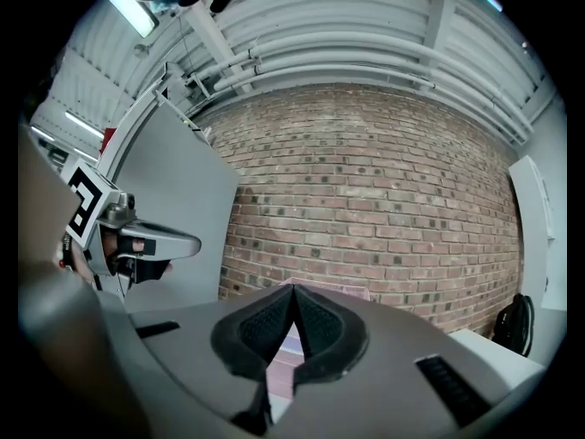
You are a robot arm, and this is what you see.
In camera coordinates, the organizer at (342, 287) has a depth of 48.7 cm.
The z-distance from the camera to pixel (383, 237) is 49.4 cm.
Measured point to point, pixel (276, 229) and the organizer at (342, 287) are 39.7 cm apart.
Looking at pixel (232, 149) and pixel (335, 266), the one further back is pixel (232, 149).
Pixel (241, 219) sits 67.0 cm from the camera.
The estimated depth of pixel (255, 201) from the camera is 67.3 cm.
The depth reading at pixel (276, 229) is 61.1 cm.
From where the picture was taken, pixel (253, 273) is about 59.2 cm away.
